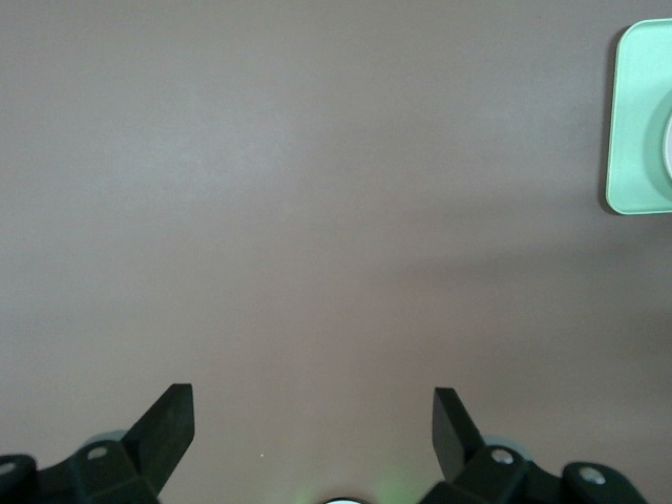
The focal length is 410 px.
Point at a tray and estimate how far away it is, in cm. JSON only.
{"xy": [637, 177], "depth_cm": 60.0}
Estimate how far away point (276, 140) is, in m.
0.594
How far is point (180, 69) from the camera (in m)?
0.578
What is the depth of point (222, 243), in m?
0.620
